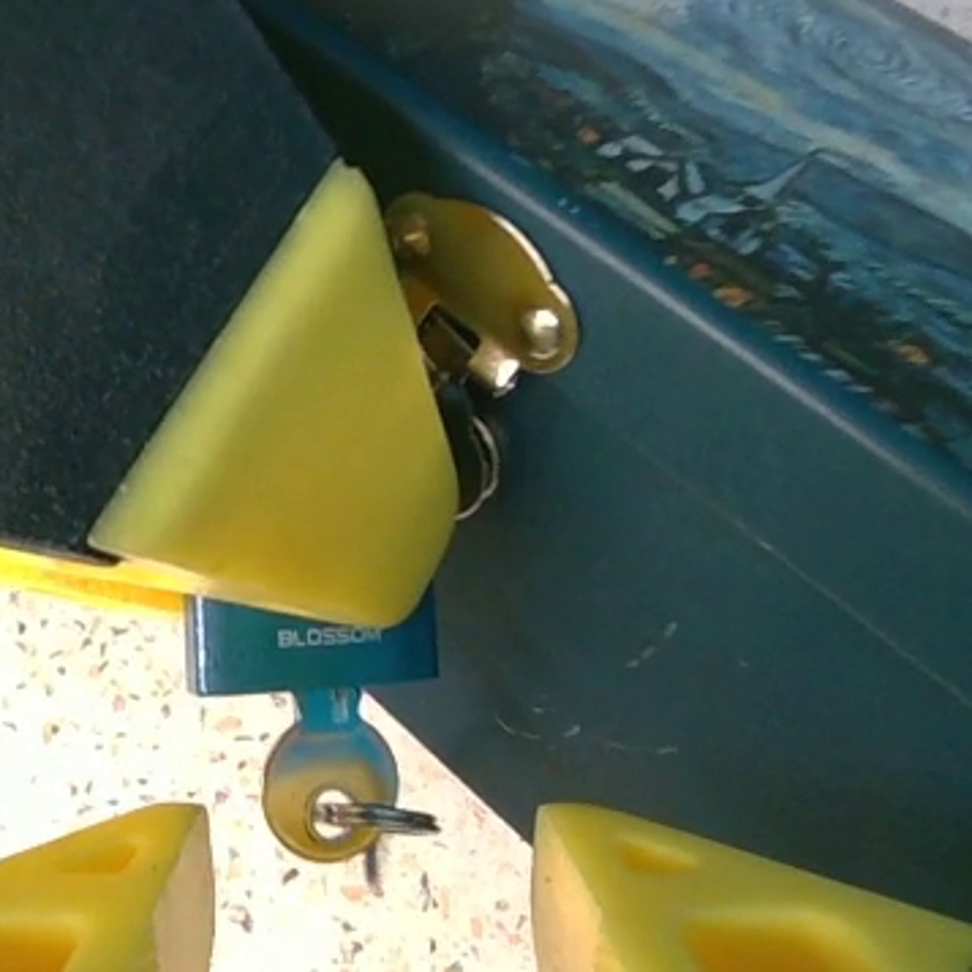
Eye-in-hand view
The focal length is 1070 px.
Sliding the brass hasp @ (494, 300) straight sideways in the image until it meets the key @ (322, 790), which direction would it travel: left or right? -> left
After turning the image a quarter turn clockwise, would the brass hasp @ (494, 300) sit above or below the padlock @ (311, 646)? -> below
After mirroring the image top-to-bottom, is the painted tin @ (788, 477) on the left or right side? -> right
